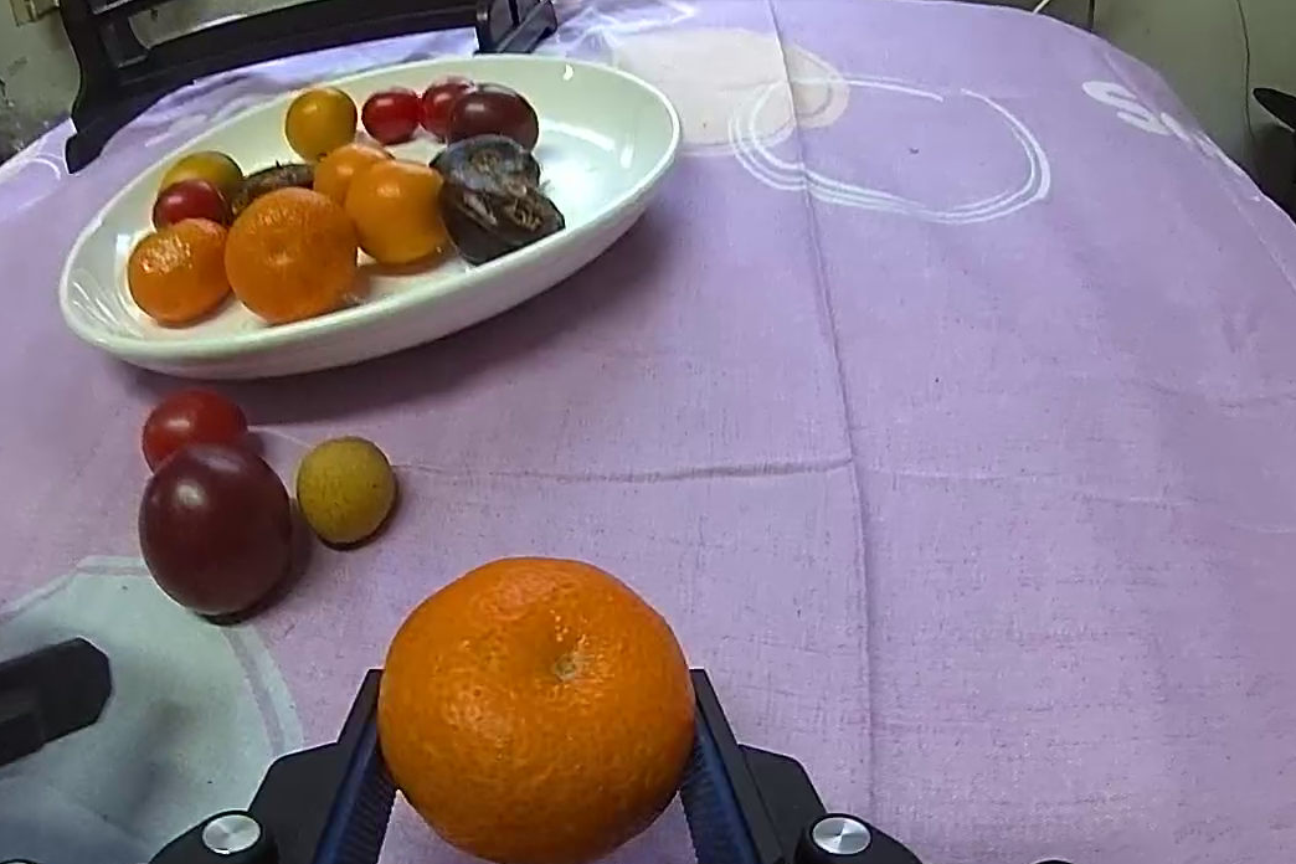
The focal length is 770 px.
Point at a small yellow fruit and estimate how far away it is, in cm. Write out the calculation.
Location: (345, 488)
Edge pixels: (322, 442), (369, 536)
Apparent size = √((369 - 322)² + (536 - 442)²) = 105 px
Actual size ≈ 2.6 cm
Depth = focal length × actual size / apparent size = 770 × 2.6 / 105 = 19.1 cm
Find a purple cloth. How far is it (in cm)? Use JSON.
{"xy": [1034, 499], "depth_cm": 16.4}
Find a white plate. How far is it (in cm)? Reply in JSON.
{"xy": [607, 140], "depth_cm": 30.2}
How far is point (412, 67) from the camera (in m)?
0.36
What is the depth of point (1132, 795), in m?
0.11
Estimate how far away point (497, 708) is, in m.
0.10
